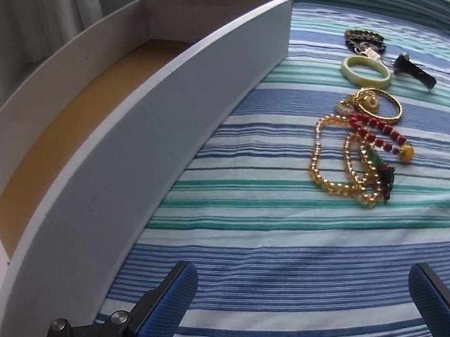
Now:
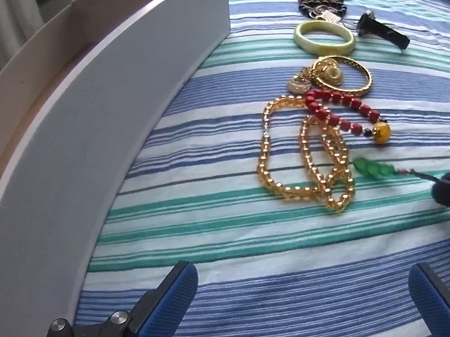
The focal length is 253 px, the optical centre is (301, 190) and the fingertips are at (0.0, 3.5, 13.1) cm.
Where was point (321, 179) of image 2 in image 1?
[358, 180]
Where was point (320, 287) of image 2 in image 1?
[350, 261]
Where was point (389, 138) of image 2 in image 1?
[412, 159]
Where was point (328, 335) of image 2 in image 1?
[353, 299]
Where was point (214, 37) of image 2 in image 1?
[275, 57]
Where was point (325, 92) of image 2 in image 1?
[364, 117]
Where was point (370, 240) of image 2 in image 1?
[391, 231]
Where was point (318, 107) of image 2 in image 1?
[360, 126]
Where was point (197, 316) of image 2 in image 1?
[248, 271]
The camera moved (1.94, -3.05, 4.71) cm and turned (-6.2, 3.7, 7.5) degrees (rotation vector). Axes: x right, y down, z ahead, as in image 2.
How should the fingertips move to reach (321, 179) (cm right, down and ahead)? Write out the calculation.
In image 1: (358, 180)
Lens distortion: small
Corrected for the turn = (358, 180) rotated by (6.2, -3.7, -7.5) degrees = (338, 146)
Parallax in y = 146 - 179 = -33 px
Pixels from centre = 146 - 190 = -44 px
Depth = (focal length * move down - pixels from centre * move ahead) / parallax = (253 * (-3.05) - (-44) * 4.71) / (-33) = (-771.65 - (-207.24)) / (-33) = -564.41 / (-33) = 17.1 cm
Right of the camera = (x - centre x) * depth / focal length = (321 - 301) * 17.1 / 253 = 1.4 cm
Down from the camera = (y - centre y) * depth / focal length = (179 - 190) * 17.1 / 253 = -0.7 cm
Offset = (right, down, depth) - fingertips = (1.4, -0.7, 17.1) - (0.0, 3.5, 13.1) = (1.4, -4.2, 4.0) cm
If I closed now, would that point be between the fingertips? no
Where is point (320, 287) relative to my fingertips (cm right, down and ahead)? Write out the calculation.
In image 1: (350, 261)
Lens distortion: small
Corrected for the turn = (350, 261) rotated by (6.2, -3.7, -7.5) degrees = (339, 226)
Parallax in y = 226 - 287 = -61 px
Pixels from centre = 226 - 190 = 36 px
Depth = (focal length * move down - pixels from centre * move ahead) / parallax = (253 * (-3.05) - 36 * 4.71) / (-61) = (-771.65 - 169.56) / (-61) = -941.21 / (-61) = 15.4 cm
Right of the camera ~ 1.2 cm
Down from the camera ~ 6.2 cm
Offset = (right, down, depth) - fingertips = (1.2, 6.2, 15.4) - (0.0, 3.5, 13.1) = (1.2, 2.7, 2.3) cm
If I closed now, would that point be between the fingertips? no
